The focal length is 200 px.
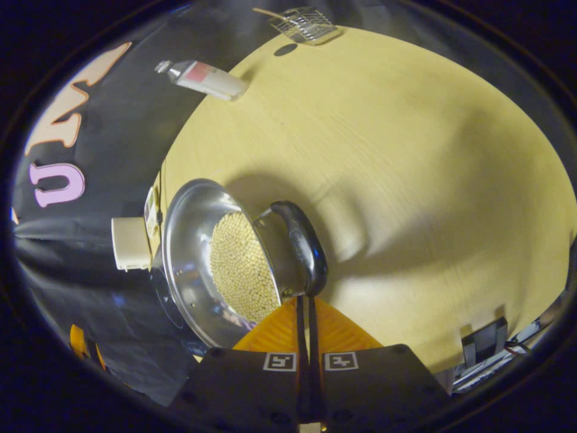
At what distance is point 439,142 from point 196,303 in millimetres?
416

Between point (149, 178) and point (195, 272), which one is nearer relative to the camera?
point (195, 272)

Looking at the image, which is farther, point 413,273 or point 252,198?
point 252,198

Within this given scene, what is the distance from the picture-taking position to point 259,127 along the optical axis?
0.863ft

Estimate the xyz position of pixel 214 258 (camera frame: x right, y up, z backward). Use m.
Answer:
(-0.123, -0.077, -0.295)

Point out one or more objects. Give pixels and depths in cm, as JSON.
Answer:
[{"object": "pot", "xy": [199, 252], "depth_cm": 30.0}]

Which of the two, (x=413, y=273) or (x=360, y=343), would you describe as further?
(x=413, y=273)

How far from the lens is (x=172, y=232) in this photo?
0.893 feet

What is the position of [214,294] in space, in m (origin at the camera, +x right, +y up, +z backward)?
(-0.130, -0.151, -0.292)

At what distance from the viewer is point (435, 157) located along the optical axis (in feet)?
0.427

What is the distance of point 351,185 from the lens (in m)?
0.181

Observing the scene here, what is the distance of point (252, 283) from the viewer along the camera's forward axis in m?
0.249

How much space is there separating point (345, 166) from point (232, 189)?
180 mm

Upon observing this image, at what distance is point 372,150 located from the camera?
0.551 feet

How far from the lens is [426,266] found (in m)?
0.134

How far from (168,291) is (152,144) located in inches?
18.77

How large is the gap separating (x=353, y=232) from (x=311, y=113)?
0.172 metres

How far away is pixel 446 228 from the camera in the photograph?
0.411 feet
